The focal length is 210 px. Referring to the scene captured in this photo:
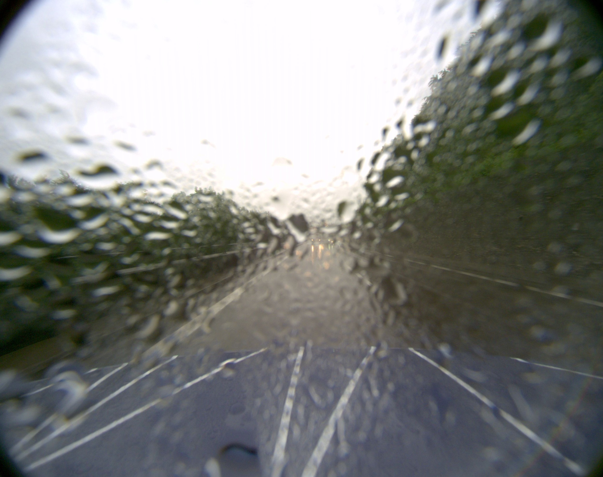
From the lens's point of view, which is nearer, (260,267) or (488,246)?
(488,246)

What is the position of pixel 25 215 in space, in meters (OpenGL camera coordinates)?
(-22.57, 2.04, -17.24)

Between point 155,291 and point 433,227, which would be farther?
point 433,227

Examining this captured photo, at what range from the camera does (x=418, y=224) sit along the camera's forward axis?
15.8 m

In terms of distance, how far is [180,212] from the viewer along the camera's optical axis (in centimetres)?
2795

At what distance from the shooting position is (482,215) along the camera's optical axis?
9891 mm

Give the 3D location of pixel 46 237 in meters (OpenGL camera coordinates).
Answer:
(-17.77, 0.21, -14.68)

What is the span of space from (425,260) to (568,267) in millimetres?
6256

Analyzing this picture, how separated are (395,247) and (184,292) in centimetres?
1732

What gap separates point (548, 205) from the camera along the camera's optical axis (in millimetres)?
7147

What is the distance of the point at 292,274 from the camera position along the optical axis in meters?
9.60

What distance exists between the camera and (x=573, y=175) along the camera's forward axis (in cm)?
666

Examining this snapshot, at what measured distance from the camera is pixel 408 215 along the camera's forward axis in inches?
707

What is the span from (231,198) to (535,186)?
109ft

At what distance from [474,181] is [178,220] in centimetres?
3461

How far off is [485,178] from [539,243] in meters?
7.03

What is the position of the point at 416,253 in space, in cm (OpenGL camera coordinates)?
(802, -90, -1488)

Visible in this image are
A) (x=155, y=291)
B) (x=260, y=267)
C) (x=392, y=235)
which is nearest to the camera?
(x=155, y=291)

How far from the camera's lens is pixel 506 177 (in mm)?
9079

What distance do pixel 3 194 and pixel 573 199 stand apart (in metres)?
35.5

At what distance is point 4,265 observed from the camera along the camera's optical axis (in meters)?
15.2

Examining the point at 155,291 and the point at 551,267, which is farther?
the point at 551,267

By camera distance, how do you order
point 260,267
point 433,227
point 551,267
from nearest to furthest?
point 551,267 → point 260,267 → point 433,227
